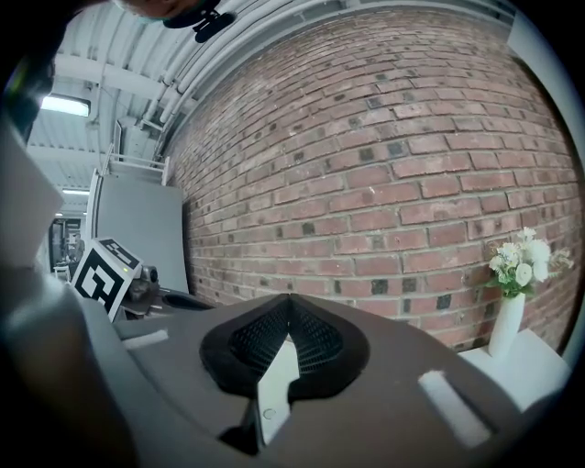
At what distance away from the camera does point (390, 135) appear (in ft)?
0.90

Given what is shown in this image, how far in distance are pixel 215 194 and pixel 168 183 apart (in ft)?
3.67

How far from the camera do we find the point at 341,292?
358 millimetres

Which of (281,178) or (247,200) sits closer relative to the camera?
(281,178)

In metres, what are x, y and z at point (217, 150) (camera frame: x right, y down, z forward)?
(-0.412, -0.459, 0.635)

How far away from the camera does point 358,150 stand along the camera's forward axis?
1.053 feet

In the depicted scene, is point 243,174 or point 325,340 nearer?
point 325,340

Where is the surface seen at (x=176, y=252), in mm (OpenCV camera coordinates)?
(-681, 115, 675)

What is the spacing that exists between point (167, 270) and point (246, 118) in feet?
2.97

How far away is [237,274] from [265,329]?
0.55 m

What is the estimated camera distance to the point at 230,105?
60.5cm

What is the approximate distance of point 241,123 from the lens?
21.45 inches

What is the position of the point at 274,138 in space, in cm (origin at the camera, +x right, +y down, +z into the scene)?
(-6.7, -35.7, 45.1)

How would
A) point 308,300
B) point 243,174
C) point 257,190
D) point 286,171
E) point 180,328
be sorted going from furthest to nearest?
point 243,174 > point 257,190 > point 286,171 > point 308,300 > point 180,328

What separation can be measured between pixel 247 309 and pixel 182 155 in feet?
4.83

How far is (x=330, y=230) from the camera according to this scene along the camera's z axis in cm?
36.9

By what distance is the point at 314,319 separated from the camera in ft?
0.24

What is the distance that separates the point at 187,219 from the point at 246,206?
614 mm

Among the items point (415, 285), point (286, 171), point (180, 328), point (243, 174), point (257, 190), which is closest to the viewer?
point (180, 328)

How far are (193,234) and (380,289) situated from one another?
970 mm

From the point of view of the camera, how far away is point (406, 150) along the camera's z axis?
0.26 m

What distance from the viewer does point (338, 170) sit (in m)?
0.35

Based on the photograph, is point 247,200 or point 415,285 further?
point 247,200
